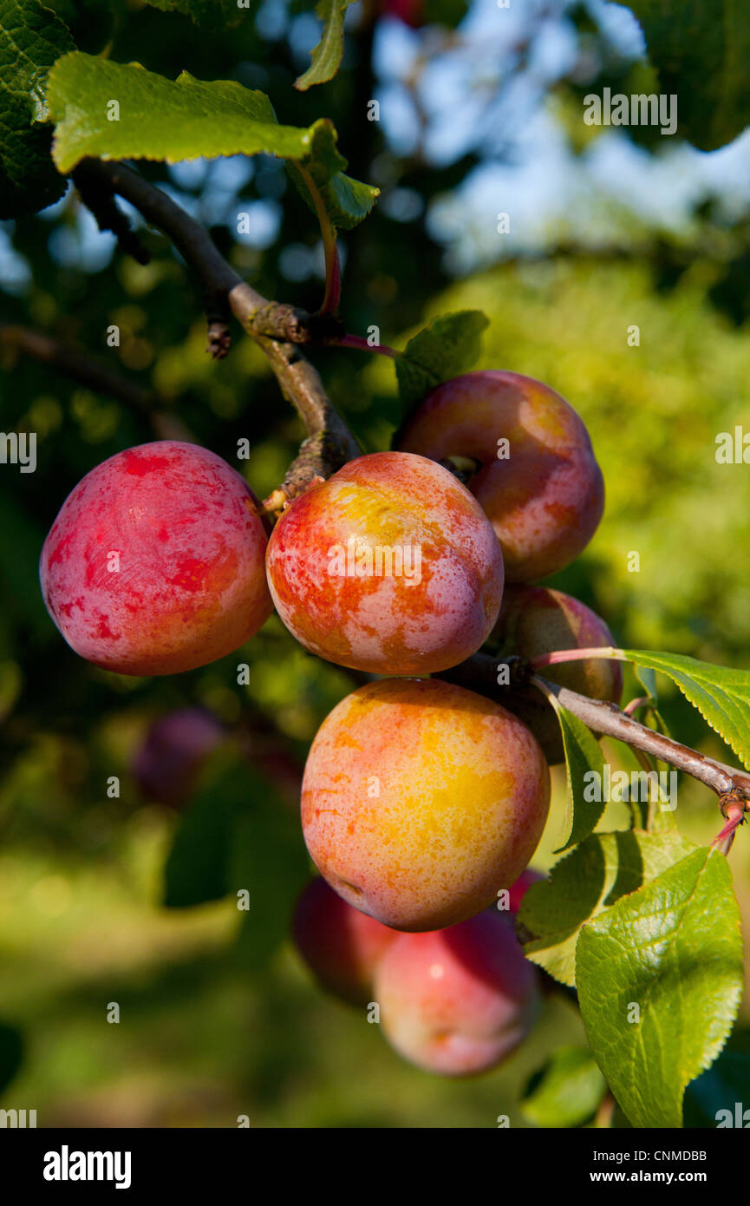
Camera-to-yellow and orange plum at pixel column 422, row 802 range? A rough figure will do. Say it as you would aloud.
Two hundred twenty-two millimetres.
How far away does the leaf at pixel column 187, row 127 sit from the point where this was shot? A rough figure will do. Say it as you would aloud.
One hundred ninety-five millimetres.
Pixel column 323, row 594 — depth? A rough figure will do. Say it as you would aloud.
Two hundred ten millimetres.
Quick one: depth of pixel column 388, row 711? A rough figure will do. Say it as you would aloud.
Two hundred thirty millimetres.
